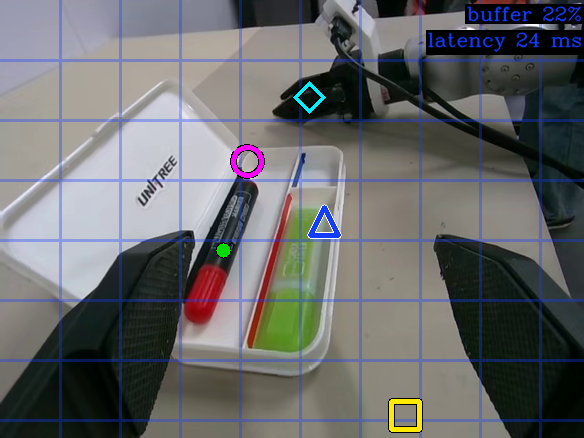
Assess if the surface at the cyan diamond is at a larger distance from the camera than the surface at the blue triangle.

Yes

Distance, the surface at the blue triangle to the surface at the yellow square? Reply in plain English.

Straight-line distance, the surface at the blue triangle to the surface at the yellow square: 130 millimetres.

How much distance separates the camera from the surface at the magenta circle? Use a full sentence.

In camera coordinates, the surface at the magenta circle has a depth of 316 millimetres.

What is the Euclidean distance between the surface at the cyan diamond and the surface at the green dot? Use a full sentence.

The direct distance between the surface at the cyan diamond and the surface at the green dot works out to 204 millimetres.

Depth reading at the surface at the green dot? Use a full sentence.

The surface at the green dot has a depth from the camera of 228 millimetres.

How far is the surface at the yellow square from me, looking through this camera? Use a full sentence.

In this image, the depth of the surface at the yellow square is roughly 162 millimetres.

